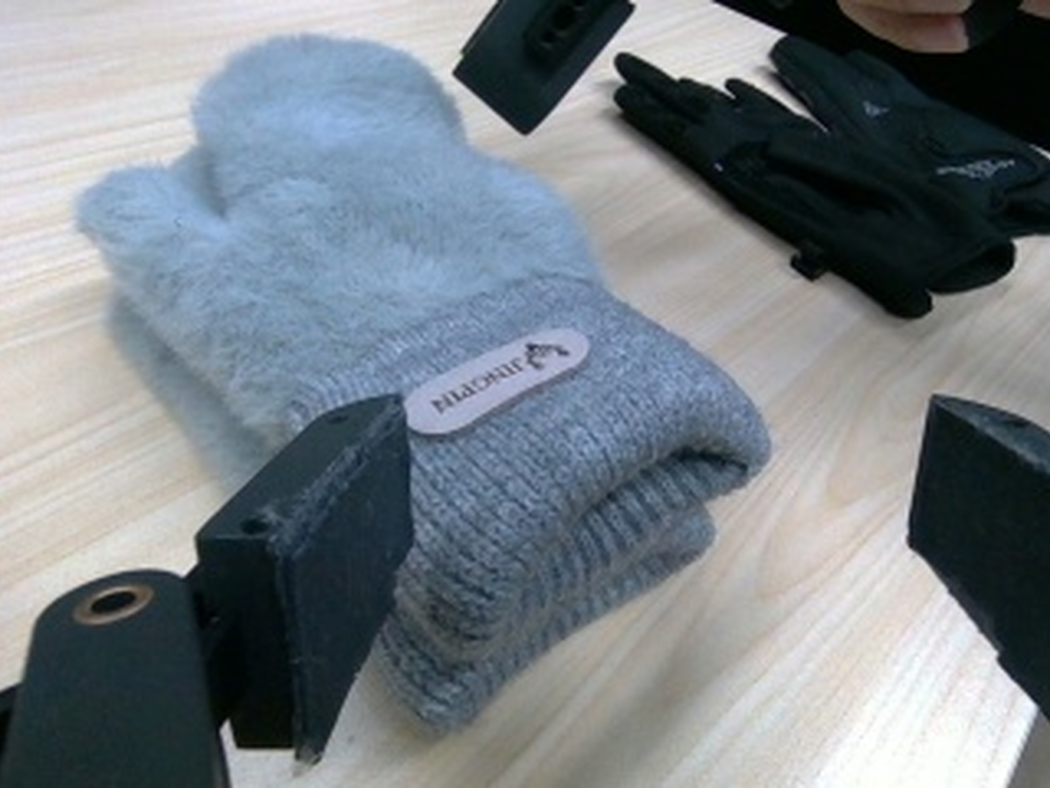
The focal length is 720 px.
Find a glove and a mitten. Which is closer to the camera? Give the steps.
Glove: at (877, 228), depth ~ 30.6 cm
Mitten: at (864, 100), depth ~ 41.4 cm
Compare the depths: 30.6 < 41.4
Closer to the camera: glove
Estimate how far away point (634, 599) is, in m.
0.18
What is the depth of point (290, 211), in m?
0.18
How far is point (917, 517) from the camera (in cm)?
10.0
